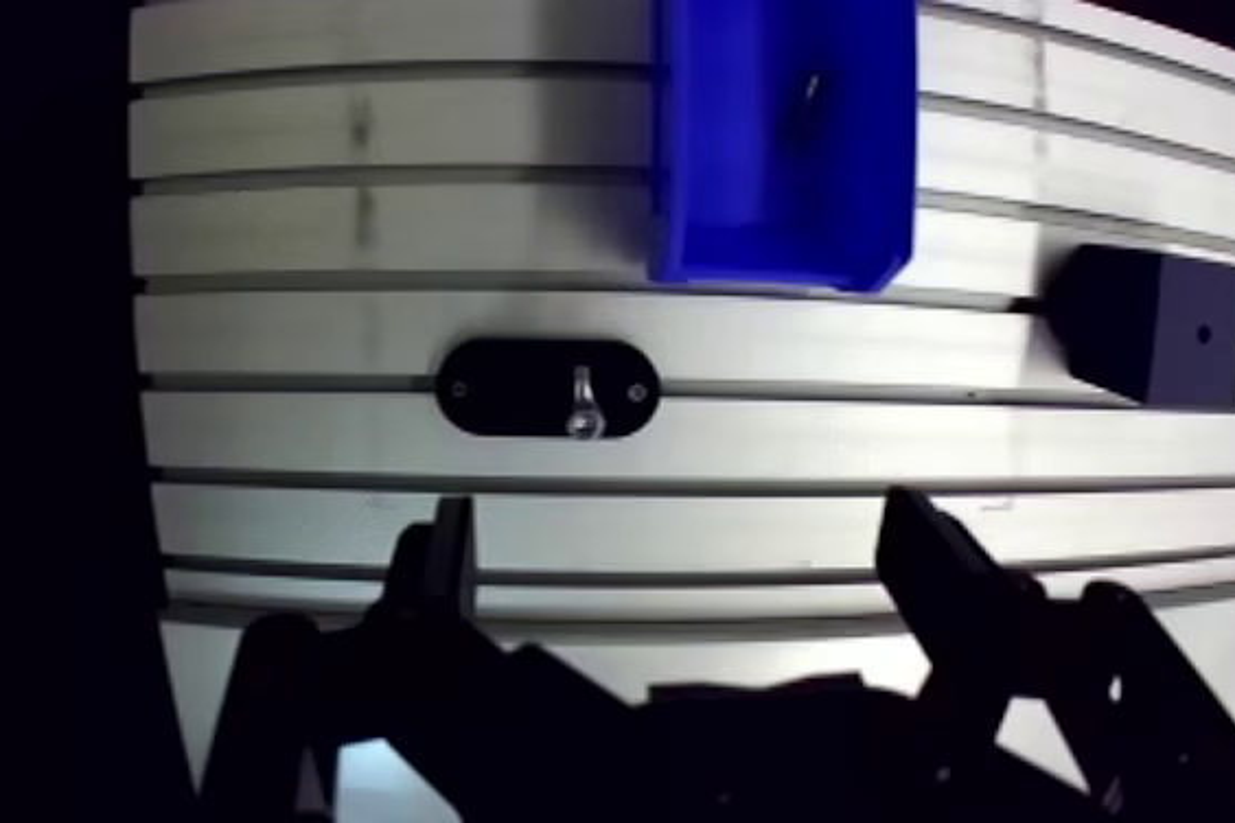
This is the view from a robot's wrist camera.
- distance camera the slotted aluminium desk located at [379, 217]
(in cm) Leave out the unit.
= 38
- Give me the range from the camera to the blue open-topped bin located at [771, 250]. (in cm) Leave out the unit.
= 36
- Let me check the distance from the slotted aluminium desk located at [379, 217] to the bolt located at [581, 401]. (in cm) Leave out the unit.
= 13
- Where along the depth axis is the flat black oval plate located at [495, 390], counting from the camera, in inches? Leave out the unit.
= 15
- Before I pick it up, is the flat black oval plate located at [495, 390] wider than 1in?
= yes
